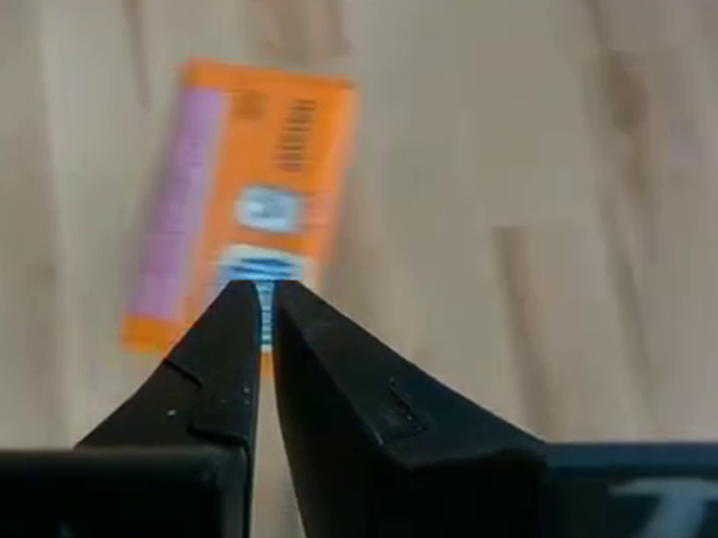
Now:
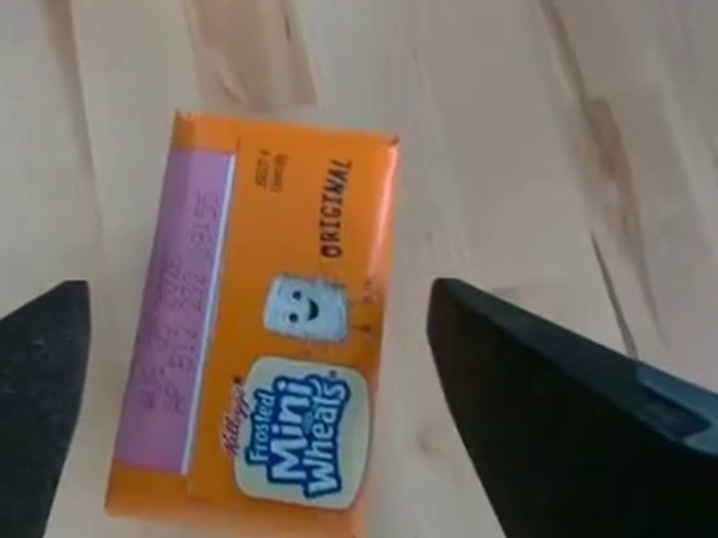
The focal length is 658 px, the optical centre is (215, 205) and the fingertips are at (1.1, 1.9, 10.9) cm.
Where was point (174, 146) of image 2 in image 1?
[182, 85]
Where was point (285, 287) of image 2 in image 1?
[254, 193]
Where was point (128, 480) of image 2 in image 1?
[138, 324]
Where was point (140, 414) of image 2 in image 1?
[146, 279]
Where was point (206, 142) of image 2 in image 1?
[205, 82]
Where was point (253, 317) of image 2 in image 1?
[229, 214]
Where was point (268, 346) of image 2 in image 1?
[238, 236]
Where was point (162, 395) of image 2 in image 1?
[162, 267]
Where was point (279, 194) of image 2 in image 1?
[255, 124]
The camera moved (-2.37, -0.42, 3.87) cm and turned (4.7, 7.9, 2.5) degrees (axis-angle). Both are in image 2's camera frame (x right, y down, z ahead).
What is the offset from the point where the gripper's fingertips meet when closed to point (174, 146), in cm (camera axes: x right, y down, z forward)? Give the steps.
In image 1: (182, 85)
Lens distortion: small
With the camera's turn undone = (182, 85) rotated by (-4.7, -7.9, -2.5) degrees = (87, 142)
Parallax in x = 87 - 174 = -87 px
Pixels from centre = 87 - 215 = -128 px
Depth = (focal length * move right - pixels from centre * move ahead) / parallax = (658 * (-2.37) - (-128) * 3.87) / (-87) = (-1559.46 - (-495.36)) / (-87) = -1064.1 / (-87) = 12.2 cm
Right of the camera = (x - centre x) * depth / focal length = (174 - 215) * 12.2 / 658 = -0.8 cm
Down from the camera = (y - centre y) * depth / focal length = (146 - 205) * 12.2 / 658 = -1.1 cm
From the fingertips = (right, down, depth) - fingertips = (-0.8, -1.1, 12.2) - (1.1, 1.9, 10.9) = (-1.9, -3.0, 1.3) cm
Is that point where the fingertips would close? no
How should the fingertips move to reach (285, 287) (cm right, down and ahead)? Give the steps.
In image 1: (254, 193)
Lens distortion: small
With the camera's turn undone = (254, 193) rotated by (-4.7, -7.9, -2.5) degrees = (164, 247)
Parallax in x = 164 - 285 = -121 px
Pixels from centre = 164 - 215 = -51 px
Depth = (focal length * move right - pixels from centre * move ahead) / parallax = (658 * (-2.37) - (-51) * 3.87) / (-121) = (-1559.46 - (-197.37)) / (-121) = -1362.09 / (-121) = 11.3 cm
Right of the camera = (x - centre x) * depth / focal length = (285 - 215) * 11.3 / 658 = 1.2 cm
Down from the camera = (y - centre y) * depth / focal length = (287 - 205) * 11.3 / 658 = 1.4 cm
From the fingertips = (right, down, depth) - fingertips = (1.2, 1.4, 11.3) - (1.1, 1.9, 10.9) = (0.1, -0.5, 0.4) cm
Is that point where the fingertips would close? yes
